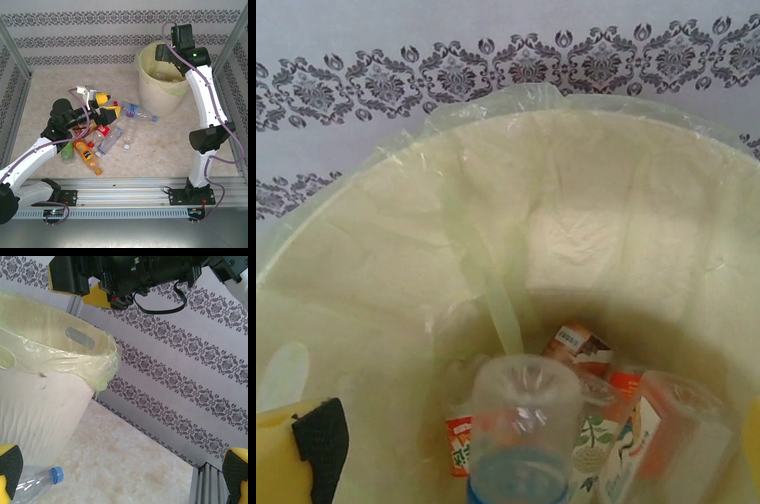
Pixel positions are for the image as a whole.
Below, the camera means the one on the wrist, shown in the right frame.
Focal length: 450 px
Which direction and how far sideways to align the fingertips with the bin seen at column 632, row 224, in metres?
right: 0.055 metres
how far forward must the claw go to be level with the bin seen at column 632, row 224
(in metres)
0.180 metres
